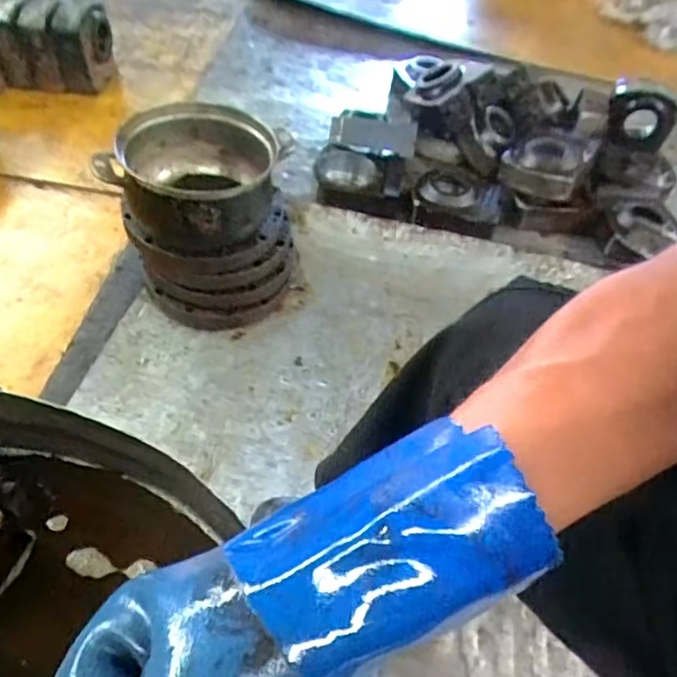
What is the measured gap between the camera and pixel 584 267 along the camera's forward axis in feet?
4.184

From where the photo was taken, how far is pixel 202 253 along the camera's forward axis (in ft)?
3.199

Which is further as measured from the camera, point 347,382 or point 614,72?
point 614,72

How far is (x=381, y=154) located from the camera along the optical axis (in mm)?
1577

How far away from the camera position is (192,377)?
3.345ft

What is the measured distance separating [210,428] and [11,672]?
533 mm

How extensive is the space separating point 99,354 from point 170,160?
0.382m

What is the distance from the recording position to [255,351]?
1.066 m

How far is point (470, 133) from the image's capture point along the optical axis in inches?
62.36

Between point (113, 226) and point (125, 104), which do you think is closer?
point (113, 226)

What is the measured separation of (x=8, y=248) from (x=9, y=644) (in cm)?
98.2

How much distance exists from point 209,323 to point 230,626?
0.918 meters

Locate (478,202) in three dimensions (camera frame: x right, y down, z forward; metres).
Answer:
(0.315, -0.307, 1.386)

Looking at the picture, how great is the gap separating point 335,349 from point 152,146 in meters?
0.489

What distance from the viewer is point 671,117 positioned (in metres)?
1.676

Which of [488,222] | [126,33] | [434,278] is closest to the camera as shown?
[434,278]

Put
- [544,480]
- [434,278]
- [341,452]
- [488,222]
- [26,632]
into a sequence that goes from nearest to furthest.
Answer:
[544,480] → [26,632] → [341,452] → [434,278] → [488,222]

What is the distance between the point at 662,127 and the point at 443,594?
5.799 feet

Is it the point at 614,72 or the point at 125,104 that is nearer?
the point at 125,104

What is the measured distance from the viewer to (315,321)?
3.733 ft

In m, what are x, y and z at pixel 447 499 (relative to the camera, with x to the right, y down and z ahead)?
(0.037, 0.055, 0.209)

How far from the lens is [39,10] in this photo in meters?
1.470

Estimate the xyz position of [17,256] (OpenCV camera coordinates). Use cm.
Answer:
(-63.3, -16.2, 121.4)
